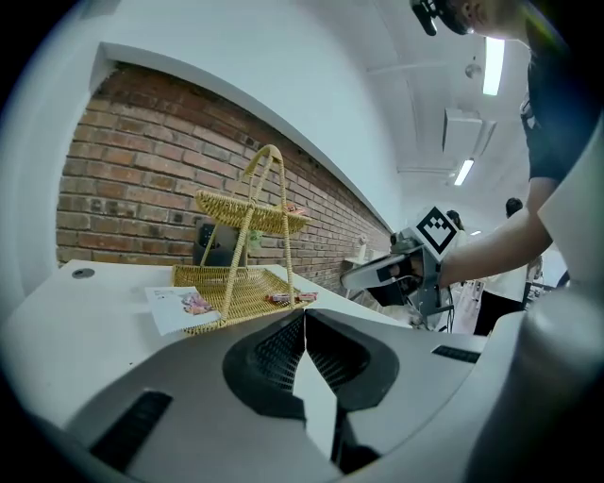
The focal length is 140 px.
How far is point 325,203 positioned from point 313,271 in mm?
560

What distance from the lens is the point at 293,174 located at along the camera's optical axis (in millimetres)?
817

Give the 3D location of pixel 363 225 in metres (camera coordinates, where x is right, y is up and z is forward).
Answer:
(0.834, 0.205, 1.870)

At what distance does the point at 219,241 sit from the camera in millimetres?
421

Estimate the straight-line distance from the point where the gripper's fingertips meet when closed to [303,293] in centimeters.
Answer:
21.4

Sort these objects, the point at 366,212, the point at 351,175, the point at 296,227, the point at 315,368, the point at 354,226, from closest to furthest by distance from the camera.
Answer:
the point at 315,368, the point at 296,227, the point at 351,175, the point at 354,226, the point at 366,212

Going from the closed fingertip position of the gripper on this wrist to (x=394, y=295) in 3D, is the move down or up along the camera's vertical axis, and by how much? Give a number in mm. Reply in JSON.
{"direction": "down", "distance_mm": 43}

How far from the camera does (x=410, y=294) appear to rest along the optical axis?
0.183 metres

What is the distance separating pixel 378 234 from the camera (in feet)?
8.688

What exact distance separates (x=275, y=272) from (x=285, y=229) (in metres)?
0.391

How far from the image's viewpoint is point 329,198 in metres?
1.144

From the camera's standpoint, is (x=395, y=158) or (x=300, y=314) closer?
(x=300, y=314)

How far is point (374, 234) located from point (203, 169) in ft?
8.309

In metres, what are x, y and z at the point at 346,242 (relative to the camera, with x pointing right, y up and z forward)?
(0.484, -0.024, 1.542)

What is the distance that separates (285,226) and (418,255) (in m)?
0.204

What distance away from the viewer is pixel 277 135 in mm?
669

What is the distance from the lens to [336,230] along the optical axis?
131.6 cm

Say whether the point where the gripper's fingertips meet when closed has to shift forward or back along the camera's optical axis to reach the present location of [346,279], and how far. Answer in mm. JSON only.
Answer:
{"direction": "forward", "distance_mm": 104}

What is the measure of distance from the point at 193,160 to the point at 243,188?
24.1 cm

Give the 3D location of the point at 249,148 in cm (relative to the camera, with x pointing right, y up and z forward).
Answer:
(-25.3, 43.7, 58.4)

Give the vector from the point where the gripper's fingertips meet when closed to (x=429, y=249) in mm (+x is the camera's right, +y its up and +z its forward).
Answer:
(161, 42, 44)

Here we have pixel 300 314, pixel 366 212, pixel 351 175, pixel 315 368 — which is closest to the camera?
pixel 300 314

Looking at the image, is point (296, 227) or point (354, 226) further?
point (354, 226)

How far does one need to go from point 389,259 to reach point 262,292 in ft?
0.964

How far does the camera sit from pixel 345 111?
87.0 centimetres

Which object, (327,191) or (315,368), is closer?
(315,368)

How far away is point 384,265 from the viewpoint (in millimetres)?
186
